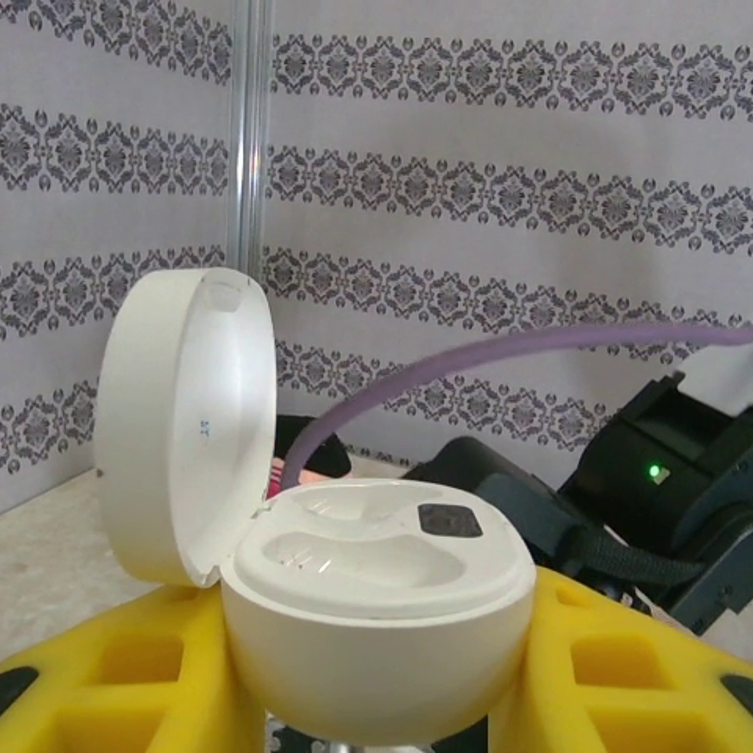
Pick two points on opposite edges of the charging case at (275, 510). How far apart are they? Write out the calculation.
Real span ≈ 5.9 cm
Edge pixels: (105, 350), (489, 710)
Span in the image = √((489 − 105)² + (710 − 350)²) = 526 px
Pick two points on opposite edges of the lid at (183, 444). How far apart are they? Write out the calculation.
Real span ≈ 3.6 cm
Edge pixels: (173, 582), (196, 271)
Span in the image = √((196 − 173)² + (582 − 271)²) = 312 px
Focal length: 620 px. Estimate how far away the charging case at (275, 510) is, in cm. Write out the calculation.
Depth = focal length × real span / span in the image = 620 × 5.9 / 526 = 7.0 cm
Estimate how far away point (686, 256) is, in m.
0.68
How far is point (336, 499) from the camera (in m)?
0.10
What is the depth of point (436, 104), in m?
0.74
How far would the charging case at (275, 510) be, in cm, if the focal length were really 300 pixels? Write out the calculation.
Depth = focal length × real span / span in the image = 300 × 5.9 / 526 = 3.4 cm
